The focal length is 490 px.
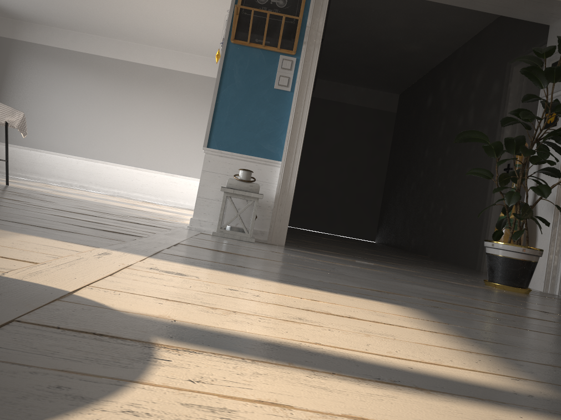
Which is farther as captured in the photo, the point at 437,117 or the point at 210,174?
the point at 437,117

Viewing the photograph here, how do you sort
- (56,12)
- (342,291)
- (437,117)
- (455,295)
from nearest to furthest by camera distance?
(342,291) < (455,295) < (437,117) < (56,12)

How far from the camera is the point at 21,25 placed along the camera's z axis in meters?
9.33

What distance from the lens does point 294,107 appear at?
3555mm

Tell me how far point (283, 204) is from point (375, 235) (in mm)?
6447

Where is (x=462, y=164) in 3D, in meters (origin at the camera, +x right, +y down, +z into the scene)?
(2.27, -0.57, 6.10)

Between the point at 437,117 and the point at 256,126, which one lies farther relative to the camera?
the point at 437,117

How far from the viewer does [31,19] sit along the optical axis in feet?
29.8

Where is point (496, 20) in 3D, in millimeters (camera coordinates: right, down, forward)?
(2603, -2289, 5773)

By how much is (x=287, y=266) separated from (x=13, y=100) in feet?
30.0

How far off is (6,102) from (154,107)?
9.23 feet

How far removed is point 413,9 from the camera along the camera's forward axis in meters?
5.91

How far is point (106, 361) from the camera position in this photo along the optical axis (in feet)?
2.08

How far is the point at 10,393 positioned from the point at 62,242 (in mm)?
1201

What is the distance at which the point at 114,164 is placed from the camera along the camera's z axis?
941 cm

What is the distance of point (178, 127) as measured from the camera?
9.51 m

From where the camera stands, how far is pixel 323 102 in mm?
9659

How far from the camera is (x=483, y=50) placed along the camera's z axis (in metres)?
6.00

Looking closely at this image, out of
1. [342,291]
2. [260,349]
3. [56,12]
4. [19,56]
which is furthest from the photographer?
[19,56]

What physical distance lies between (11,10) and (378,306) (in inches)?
385

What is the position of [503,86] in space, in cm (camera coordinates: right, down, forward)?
(246, -137, 533)

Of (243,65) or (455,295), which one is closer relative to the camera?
(455,295)

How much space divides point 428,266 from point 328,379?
12.5ft
